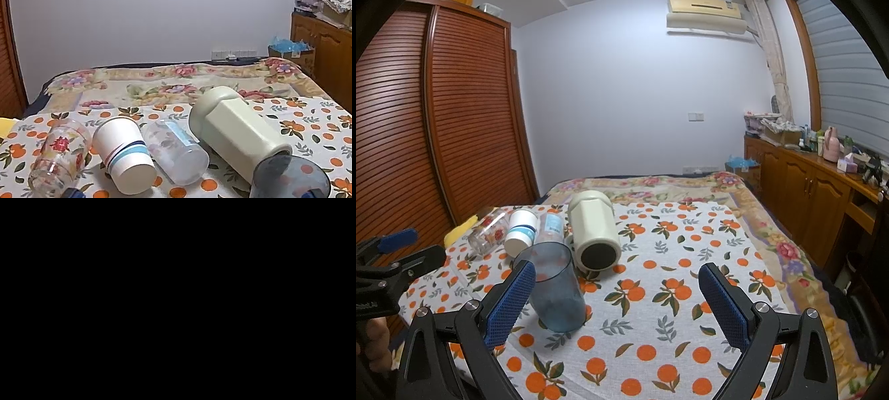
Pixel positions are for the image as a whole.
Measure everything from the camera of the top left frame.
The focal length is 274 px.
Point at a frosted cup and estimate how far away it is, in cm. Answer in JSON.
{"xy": [176, 151], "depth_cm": 32.6}
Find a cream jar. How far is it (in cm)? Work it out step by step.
Position in the image: (236, 136)
Endpoints: (219, 154), (255, 112)
Apparent size = sqrt((255 - 219)**2 + (154 - 112)**2) = 55 px
Real size ~ 7.3 cm
Depth = focal length * real size / apparent size = 274 * 7.3 / 55 = 36.4 cm
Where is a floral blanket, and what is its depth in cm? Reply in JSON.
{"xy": [178, 80], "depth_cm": 138.1}
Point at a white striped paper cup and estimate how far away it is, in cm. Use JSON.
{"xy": [125, 158], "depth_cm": 30.4}
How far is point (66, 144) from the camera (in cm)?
31.7
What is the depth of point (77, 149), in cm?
32.8
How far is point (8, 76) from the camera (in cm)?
106.7
